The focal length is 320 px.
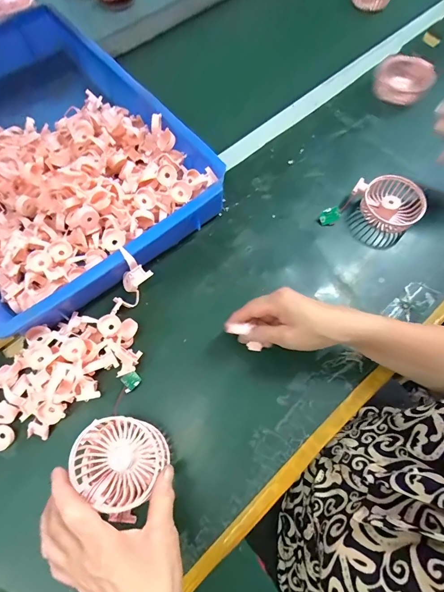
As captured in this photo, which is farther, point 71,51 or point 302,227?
point 71,51

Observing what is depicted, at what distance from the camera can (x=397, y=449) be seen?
0.32 meters

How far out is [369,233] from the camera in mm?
523

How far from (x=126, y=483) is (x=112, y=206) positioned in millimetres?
350

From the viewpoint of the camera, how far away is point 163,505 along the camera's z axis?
0.29m

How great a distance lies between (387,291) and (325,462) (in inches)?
10.06

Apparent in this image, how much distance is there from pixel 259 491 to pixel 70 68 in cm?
81.1

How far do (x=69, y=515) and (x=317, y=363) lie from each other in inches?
12.86

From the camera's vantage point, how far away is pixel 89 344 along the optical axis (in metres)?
0.40

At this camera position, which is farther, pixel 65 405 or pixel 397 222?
pixel 397 222

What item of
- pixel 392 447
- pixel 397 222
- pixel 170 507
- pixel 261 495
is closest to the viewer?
pixel 170 507

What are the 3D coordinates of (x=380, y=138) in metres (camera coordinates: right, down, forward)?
(0.273, -0.267, 0.578)

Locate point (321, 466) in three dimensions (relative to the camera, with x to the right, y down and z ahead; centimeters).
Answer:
(12.5, 21.7, 39.1)

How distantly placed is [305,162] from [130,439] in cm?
50.7

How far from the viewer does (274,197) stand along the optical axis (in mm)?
525

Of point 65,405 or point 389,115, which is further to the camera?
point 389,115

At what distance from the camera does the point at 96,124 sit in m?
0.52

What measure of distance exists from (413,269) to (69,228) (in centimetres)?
50.0

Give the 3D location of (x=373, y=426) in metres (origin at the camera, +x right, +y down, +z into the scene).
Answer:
(0.187, 0.164, 0.388)

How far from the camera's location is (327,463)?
388 mm

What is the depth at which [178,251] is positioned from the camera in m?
0.49

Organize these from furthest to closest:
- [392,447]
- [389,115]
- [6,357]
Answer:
[389,115]
[6,357]
[392,447]

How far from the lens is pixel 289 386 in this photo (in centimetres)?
42.0
